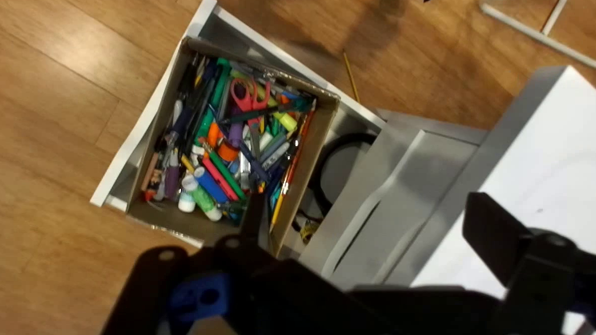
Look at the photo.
Input: From the camera's point of view, how much farther is the yellow pencil at 351,77 than the cardboard box at 307,160? I need it in mm. No need to be exact.
Output: By about 519mm.
Input: between the pink stick at 221,180 and the wooden floor at 48,134 which is further from camera
Output: The wooden floor is more distant.
Input: Guess how far pixel 239,130 is from the lens. I need it in mm. No need to be exact.
Output: It's 478mm away.
Input: Let me know the depth of the pale green marker at 204,200. I need it in mm. No need to be exact.
Output: The pale green marker at 204,200 sits about 505mm away.
Input: How far does pixel 494,197 lie from the point of view of this shot? I need it in mm. No need to be exact.
Output: Approximately 317mm.
